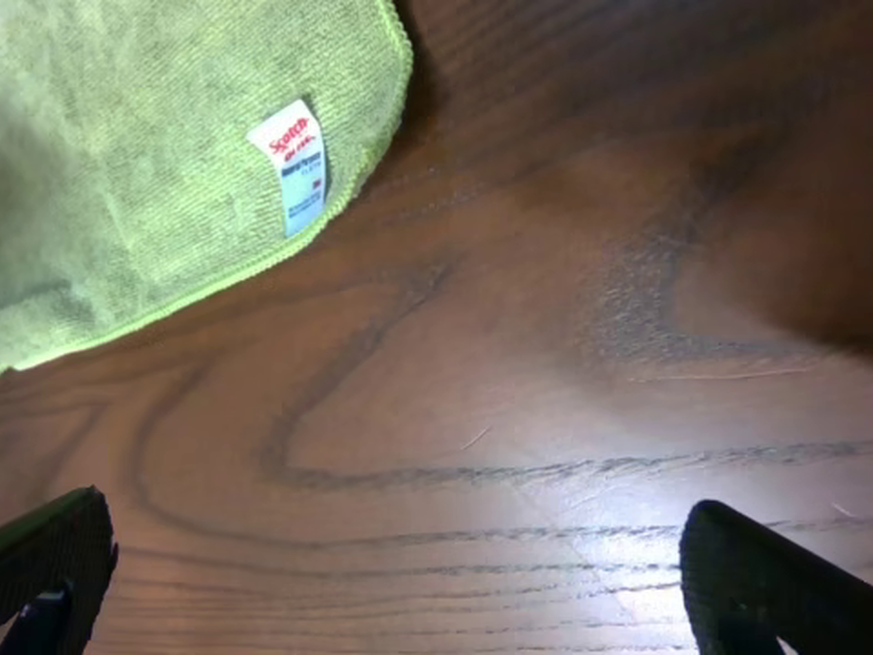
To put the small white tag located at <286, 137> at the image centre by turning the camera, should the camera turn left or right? left
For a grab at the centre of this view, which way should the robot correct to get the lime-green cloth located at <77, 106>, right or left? left
